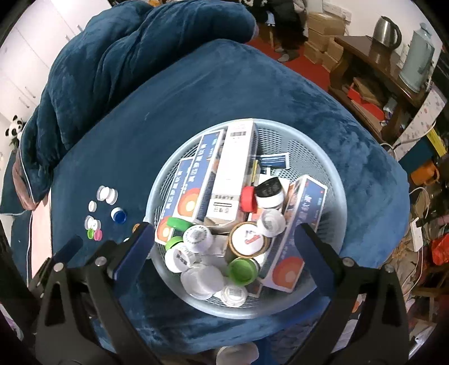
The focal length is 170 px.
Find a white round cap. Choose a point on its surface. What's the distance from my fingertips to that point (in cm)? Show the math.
Where the fingertips would meet: at (223, 226), depth ≈ 12.9 cm
White round cap: at (272, 221), depth ≈ 16.9 cm
Forward = object depth − fingertip depth = 16.9 − 12.9 = 4.0 cm
Right of the fingertips ≈ 5.0 cm
Down from the fingertips ≈ 0.7 cm
Distance = √(forward² + right² + down²) = √(4.0² + 5.0² + 0.7²) = 6.4 cm
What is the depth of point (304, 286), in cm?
13.3
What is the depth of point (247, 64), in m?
0.40
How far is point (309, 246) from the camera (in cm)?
8.6
